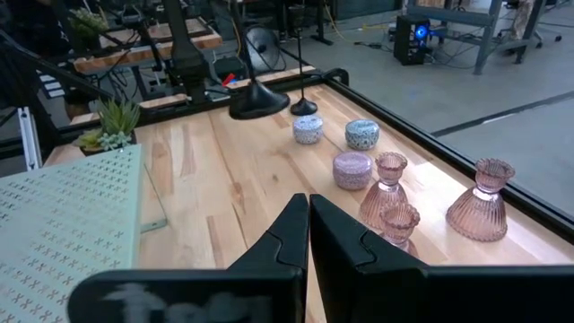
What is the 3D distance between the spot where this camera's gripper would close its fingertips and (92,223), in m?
0.24

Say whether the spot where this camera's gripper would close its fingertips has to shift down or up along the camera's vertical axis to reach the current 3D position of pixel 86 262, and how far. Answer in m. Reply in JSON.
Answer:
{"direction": "down", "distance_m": 0.062}

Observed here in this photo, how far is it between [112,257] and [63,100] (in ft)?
6.32

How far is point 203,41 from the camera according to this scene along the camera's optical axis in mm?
1636

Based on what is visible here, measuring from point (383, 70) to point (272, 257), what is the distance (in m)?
3.54

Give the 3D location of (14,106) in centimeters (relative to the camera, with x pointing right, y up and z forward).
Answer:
(-59.1, 11.5, 63.2)

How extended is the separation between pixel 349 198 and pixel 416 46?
3.37m

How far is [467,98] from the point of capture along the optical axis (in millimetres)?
2505

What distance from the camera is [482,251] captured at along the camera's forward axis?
1.154 ft

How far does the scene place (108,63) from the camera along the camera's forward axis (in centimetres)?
153.8

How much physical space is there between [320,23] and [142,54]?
12.502 ft

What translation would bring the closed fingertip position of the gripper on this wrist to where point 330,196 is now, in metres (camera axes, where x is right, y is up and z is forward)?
(0.060, -0.041, 0.349)

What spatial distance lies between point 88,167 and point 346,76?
2.296 feet

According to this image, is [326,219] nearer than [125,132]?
Yes

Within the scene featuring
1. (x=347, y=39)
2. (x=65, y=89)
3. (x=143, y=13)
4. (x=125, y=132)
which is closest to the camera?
(x=125, y=132)

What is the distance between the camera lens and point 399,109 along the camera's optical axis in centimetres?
246.9

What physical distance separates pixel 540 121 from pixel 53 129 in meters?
2.79

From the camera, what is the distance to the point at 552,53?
3.11 m

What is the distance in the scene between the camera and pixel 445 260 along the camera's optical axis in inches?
13.67

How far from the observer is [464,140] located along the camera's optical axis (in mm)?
2009

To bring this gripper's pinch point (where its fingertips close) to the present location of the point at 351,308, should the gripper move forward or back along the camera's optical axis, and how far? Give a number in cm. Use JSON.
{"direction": "back", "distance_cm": 4.5}

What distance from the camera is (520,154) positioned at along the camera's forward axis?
181.8cm

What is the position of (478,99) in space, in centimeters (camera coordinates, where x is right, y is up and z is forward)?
(165.5, 51.3, 248.3)

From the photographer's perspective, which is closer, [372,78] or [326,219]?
[326,219]

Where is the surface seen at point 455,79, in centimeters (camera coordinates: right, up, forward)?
(167.8, 78.7, 286.8)

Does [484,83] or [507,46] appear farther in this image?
[507,46]

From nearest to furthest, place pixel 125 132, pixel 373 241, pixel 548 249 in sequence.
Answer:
1. pixel 373 241
2. pixel 548 249
3. pixel 125 132
